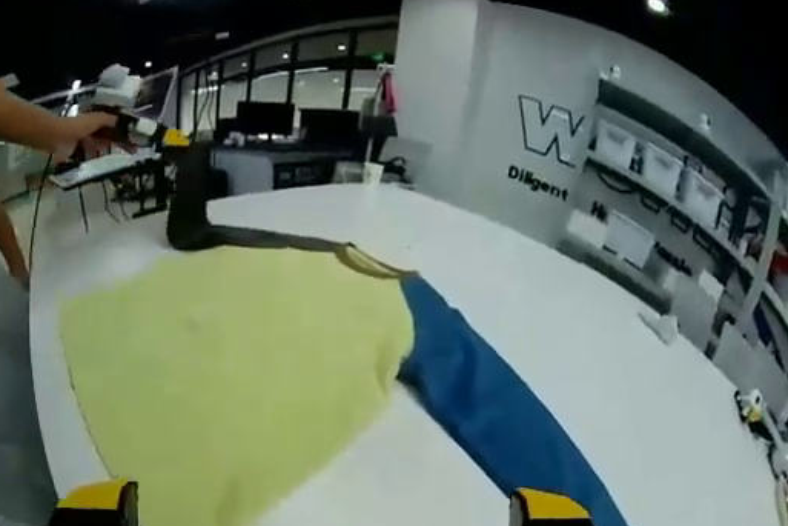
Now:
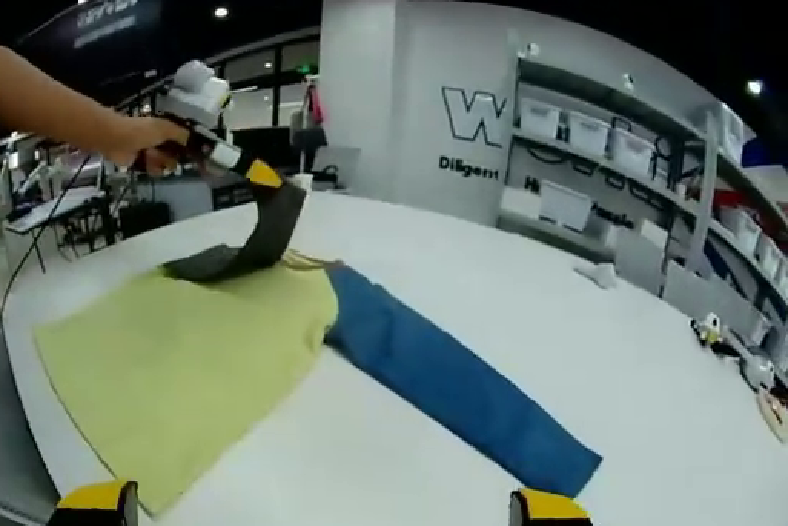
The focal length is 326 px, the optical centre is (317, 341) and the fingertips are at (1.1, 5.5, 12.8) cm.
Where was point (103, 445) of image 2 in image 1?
[122, 468]
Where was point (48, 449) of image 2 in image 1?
[53, 451]
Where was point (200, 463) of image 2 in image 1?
[239, 520]
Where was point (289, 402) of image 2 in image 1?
[352, 451]
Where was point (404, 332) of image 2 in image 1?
[483, 374]
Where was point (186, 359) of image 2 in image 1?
[234, 370]
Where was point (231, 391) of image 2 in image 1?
[284, 425]
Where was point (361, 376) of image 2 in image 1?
[434, 428]
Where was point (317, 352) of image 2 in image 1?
[388, 390]
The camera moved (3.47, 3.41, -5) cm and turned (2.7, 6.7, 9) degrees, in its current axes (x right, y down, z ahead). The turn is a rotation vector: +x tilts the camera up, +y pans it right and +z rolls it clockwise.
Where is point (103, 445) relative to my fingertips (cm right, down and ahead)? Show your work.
Match in image 1: (122, 468)
Lens distortion: too large to triangulate
Depth ≈ 21.3 cm
Right of the camera ≈ -17.4 cm
Down from the camera ≈ 8.4 cm
Offset = (right, down, depth) - fingertips = (-17.4, 8.4, 21.3) - (1.1, 5.5, 12.8) = (-18.5, 2.9, 8.5) cm
Between the fingers? no
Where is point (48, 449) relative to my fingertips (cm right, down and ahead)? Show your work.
Match in image 1: (53, 451)
Lens distortion: too large to triangulate
Depth ≈ 19.8 cm
Right of the camera ≈ -23.3 cm
Down from the camera ≈ 9.4 cm
Offset = (right, down, depth) - fingertips = (-23.3, 9.4, 19.8) - (1.1, 5.5, 12.8) = (-24.4, 3.9, 7.0) cm
Between the fingers? no
